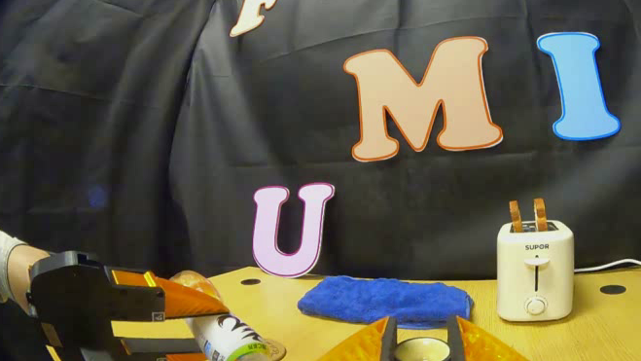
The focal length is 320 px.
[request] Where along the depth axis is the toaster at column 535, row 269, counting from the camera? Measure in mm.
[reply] Roughly 354 mm
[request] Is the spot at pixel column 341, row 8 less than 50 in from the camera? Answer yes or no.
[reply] Yes
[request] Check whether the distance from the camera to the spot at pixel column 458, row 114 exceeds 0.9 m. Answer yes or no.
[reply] No
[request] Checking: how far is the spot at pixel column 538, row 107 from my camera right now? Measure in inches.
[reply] Roughly 21.9 in
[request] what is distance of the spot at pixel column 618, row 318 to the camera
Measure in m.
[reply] Roughly 0.265 m
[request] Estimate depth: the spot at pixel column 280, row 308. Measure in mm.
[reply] Roughly 621 mm
